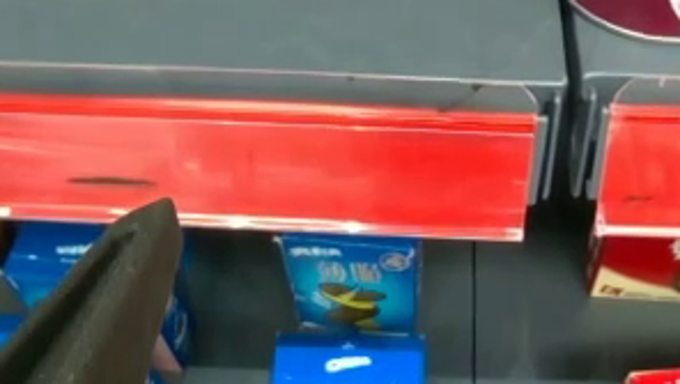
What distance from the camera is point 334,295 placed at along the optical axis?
1.799ft

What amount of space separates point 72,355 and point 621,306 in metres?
0.55

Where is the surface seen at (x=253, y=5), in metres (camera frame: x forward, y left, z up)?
(0.240, 0.026, 0.057)

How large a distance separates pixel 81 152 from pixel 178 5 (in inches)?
2.12

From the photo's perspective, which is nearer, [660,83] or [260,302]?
[660,83]

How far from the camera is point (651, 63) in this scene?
8.05 inches

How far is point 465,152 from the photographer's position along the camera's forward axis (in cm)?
21.6

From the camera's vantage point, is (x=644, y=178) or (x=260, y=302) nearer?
(x=644, y=178)

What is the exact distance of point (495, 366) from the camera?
555mm

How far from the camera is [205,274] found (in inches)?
24.60

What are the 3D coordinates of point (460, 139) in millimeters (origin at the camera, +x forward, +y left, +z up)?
(215, -35, 15)

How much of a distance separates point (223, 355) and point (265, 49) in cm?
39.7

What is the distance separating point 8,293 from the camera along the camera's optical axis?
612mm

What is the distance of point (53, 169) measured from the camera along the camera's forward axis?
239 mm

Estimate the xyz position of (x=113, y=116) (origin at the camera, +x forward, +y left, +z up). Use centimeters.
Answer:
(22.8, 6.5, 2.1)

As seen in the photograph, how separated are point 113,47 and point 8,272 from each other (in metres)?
0.35

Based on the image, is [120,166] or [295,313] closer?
[120,166]

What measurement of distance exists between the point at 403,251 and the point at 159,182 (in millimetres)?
289

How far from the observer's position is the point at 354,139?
22.0 centimetres

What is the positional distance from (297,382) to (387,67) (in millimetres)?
279

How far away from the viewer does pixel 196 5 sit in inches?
9.54
